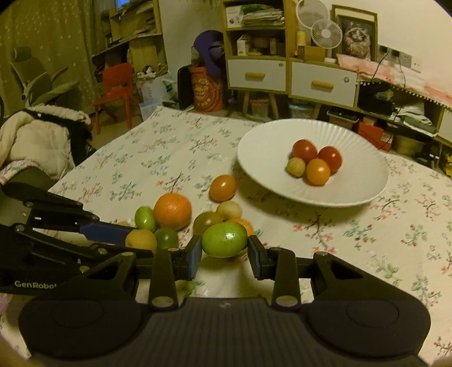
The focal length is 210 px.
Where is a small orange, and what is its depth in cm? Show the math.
Location: (173, 208)
Edge pixels: (153, 207), (191, 214)
Size in the image = √((191 - 153)² + (214 - 207)²) = 39 px
Actual size ≈ 4.2 cm
Depth = focal length · actual size / size in the image = 210 · 4.2 / 39 = 22.6 cm
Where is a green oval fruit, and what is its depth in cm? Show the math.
Location: (225, 240)
Edge pixels: (224, 222), (224, 257)
Size in the image = 257 - 222 = 35 px
Actual size ≈ 2.5 cm
Depth = focal length · actual size / size in the image = 210 · 2.5 / 35 = 15.0 cm
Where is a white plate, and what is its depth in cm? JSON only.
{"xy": [265, 147], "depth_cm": 29.9}
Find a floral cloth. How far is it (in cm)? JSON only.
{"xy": [397, 237], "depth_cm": 17.5}
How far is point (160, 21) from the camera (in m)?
1.329
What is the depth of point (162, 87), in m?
1.486
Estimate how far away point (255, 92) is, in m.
1.166
